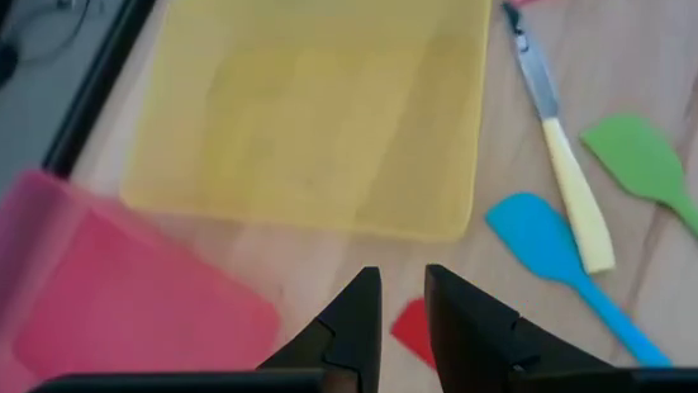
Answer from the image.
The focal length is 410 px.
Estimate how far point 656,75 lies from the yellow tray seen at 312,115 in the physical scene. 25.5 cm.
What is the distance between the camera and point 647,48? 28.5 cm.
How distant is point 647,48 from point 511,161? 12.4 cm.
